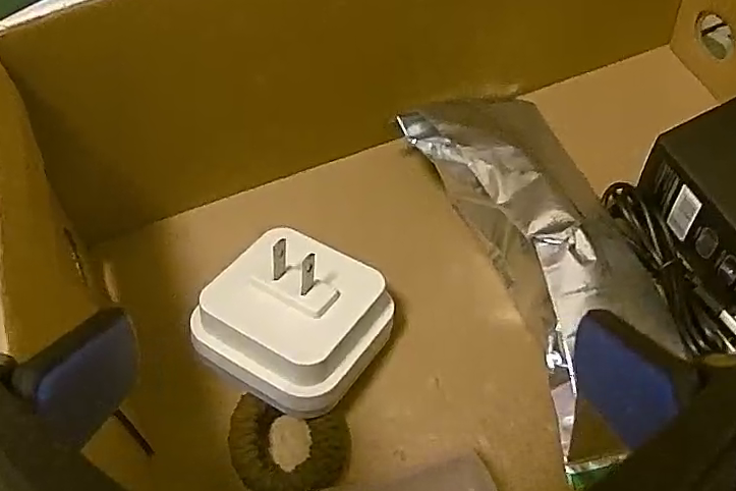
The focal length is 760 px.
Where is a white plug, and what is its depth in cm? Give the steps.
Pixel: (291, 320)
Edges: (225, 266), (362, 371)
Apparent size = sqrt((362 - 225)^2 + (371 - 266)^2) = 173 px
True size: about 6.4 cm
Depth = focal length * true size / apparent size = 760 * 6.4 / 173 = 28.1 cm
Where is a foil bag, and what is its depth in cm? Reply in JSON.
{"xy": [520, 188], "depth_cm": 27.9}
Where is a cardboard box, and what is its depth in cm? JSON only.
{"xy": [338, 14], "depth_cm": 29.3}
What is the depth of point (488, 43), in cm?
34.1
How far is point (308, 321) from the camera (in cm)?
26.3
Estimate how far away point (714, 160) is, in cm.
29.6
